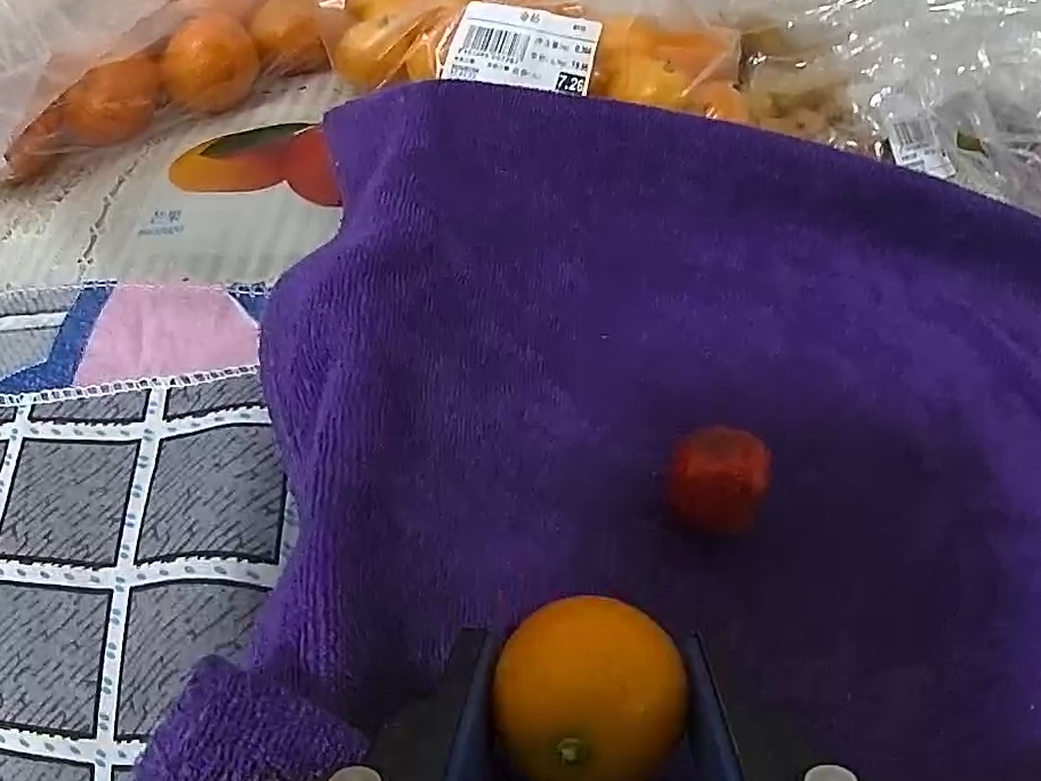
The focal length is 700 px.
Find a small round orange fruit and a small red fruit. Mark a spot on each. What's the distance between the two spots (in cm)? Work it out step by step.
Small round orange fruit: at (588, 695), depth ≈ 9.8 cm
Small red fruit: at (717, 480), depth ≈ 14.5 cm
Difference across the image ≈ 4.1 cm
Depth difference = 14.5 - 9.8 = 4.7 cm
Straight-line distance = sqrt(difference across the image^2 + depth difference^2) = sqrt(4.1^2 + 4.7^2) = 6.2 cm
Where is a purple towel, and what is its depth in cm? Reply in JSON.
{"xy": [715, 297], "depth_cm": 20.1}
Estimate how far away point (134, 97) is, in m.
0.192
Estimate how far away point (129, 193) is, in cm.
18.6
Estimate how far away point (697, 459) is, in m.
0.147
